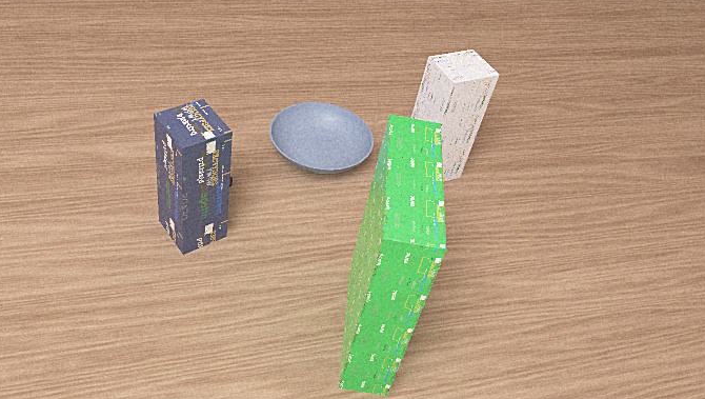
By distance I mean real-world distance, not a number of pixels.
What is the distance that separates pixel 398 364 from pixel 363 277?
0.109 meters

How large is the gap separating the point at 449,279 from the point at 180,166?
1.314 ft

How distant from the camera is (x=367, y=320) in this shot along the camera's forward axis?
68.5 centimetres

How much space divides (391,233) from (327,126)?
0.532 m

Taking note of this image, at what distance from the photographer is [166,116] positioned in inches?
30.84

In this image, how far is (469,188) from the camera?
107.2 centimetres

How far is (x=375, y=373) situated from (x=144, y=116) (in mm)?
583

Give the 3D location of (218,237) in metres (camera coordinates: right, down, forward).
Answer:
(-0.184, 0.052, 0.903)

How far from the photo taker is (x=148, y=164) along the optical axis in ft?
3.245

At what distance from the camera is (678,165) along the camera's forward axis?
121.1 cm

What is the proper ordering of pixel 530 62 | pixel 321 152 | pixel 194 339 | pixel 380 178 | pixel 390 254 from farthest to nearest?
pixel 530 62, pixel 321 152, pixel 194 339, pixel 380 178, pixel 390 254

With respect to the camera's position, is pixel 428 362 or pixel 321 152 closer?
pixel 428 362

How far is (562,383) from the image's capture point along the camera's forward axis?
0.841 metres

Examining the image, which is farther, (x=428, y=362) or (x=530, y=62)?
(x=530, y=62)

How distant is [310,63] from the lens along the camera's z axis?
1252 millimetres

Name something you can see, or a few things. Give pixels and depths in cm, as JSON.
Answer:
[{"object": "box", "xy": [456, 103], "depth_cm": 94.8}, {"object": "bowl", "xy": [321, 137], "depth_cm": 109.6}]

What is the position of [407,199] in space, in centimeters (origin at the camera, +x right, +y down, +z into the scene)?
(5.3, 0.0, 63.9)

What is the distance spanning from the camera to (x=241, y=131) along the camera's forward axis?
1080mm
